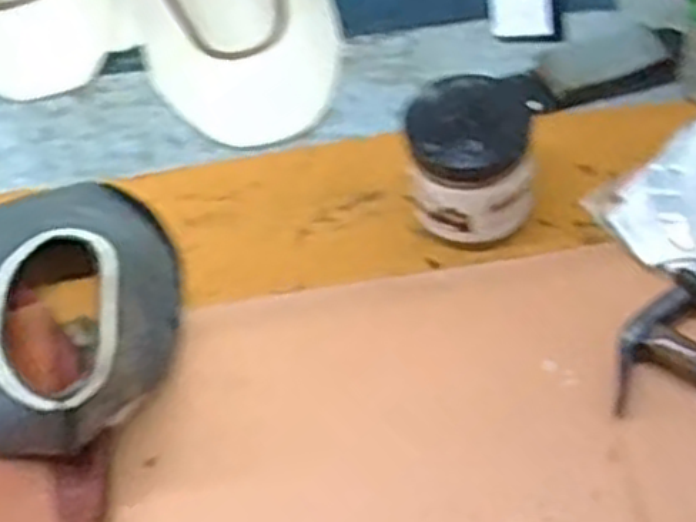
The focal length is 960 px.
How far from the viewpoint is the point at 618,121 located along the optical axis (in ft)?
2.544

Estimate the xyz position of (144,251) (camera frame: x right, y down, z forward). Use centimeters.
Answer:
(-14.2, -0.6, 72.5)

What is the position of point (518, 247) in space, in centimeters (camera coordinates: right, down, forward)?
(13.2, -1.1, 73.1)

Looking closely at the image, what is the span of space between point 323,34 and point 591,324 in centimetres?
36.8

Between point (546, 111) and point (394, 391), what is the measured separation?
294 millimetres

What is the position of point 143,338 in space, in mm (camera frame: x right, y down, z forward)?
(-130, 51, 655)

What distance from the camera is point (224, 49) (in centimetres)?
85.9

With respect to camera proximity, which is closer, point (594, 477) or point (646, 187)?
point (594, 477)

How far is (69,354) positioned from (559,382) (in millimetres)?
328

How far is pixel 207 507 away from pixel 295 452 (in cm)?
6.2

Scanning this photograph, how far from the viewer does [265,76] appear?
850 millimetres

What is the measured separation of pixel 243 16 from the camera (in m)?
0.867

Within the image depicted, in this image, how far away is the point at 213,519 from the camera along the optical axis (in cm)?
61.5

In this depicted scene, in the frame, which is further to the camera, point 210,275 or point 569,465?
point 210,275

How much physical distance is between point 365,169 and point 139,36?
26.2 centimetres

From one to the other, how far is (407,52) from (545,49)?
123 millimetres

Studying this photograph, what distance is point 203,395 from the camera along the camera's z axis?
0.664 metres

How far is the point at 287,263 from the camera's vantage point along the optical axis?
75.0cm

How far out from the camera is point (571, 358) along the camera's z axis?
0.648 meters

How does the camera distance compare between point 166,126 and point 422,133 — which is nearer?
point 422,133

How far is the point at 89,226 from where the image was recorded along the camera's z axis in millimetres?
727

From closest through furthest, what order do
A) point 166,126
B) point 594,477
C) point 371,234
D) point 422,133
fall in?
point 594,477, point 422,133, point 371,234, point 166,126

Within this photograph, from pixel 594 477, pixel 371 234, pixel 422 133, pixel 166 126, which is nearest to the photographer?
pixel 594 477
